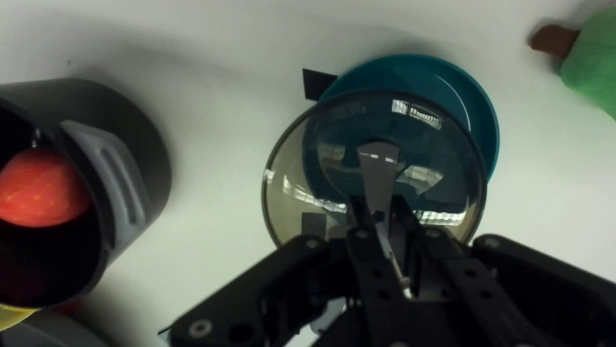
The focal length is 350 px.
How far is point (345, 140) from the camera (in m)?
0.168
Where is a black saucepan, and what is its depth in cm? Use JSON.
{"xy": [135, 115], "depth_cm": 22.2}
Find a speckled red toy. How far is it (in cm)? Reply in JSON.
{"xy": [44, 188], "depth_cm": 20.3}
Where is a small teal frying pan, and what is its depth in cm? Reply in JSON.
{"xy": [409, 72], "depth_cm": 20.2}
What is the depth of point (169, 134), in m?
0.234
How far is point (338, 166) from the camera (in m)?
0.173
